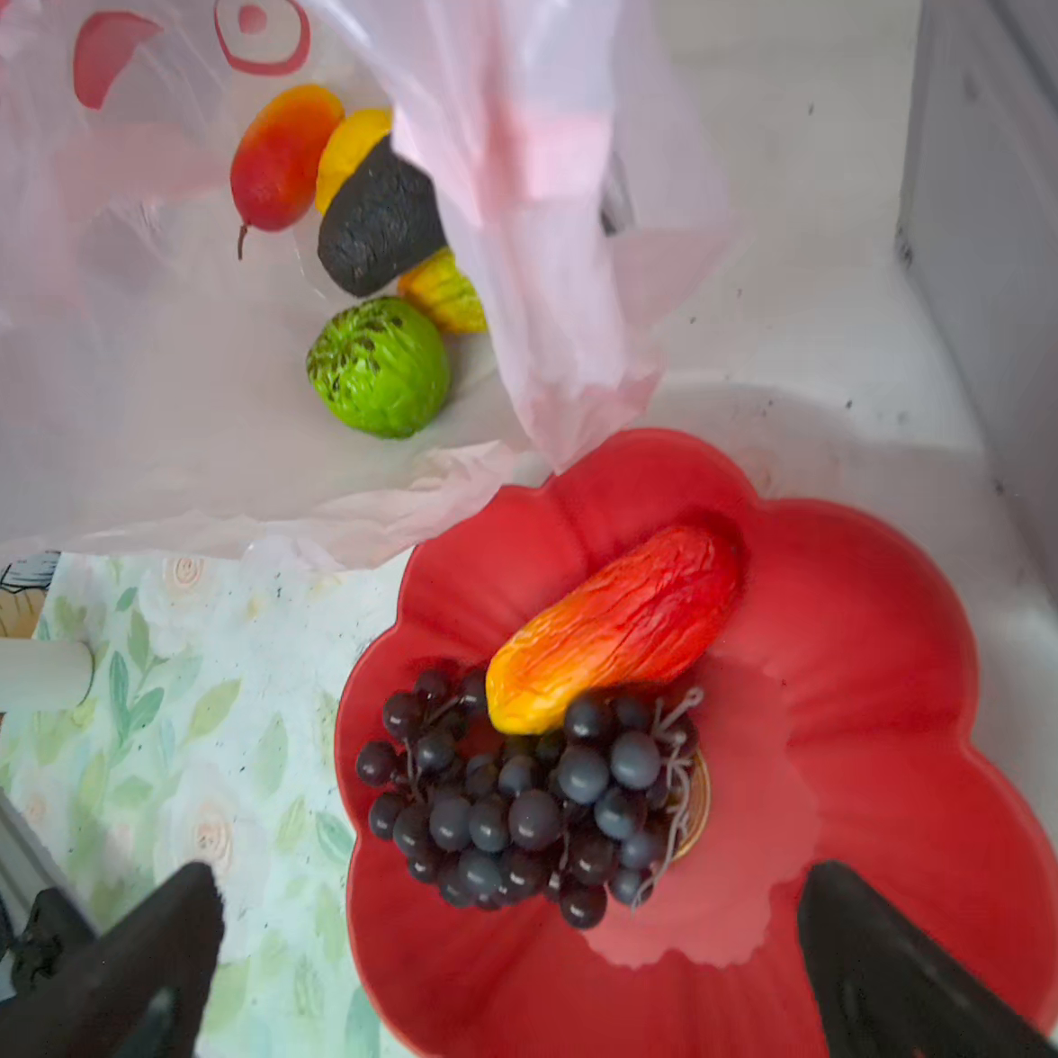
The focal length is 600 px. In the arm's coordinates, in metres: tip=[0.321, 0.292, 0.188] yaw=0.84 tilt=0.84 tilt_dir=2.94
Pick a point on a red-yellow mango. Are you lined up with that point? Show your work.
Red-yellow mango: pixel (281, 161)
Going straight down, the gripper lands at: (726, 771)
Offset right in the image ~ -0.210 m
Offset up in the image ~ 0.303 m
Image right, in the arm's axes = (cos(yaw), sin(yaw)) = (cos(0.84), sin(0.84)) = (0.667, 0.745)
Image up, in the arm's axes = (-sin(yaw), cos(yaw)) = (-0.745, 0.667)
Move = offset right * image right + offset up * image up = -0.210 * (0.667, 0.745) + 0.303 * (-0.745, 0.667) = (-0.366, 0.046) m
Target = tip + move = (0.321, 0.292) + (-0.366, 0.046) = (-0.045, 0.338) m
Length of the move = sqrt((-0.366)**2 + 0.046**2) = 0.369 m
Lined up (within 0.02 m)? 0.369 >= 0.02, so no
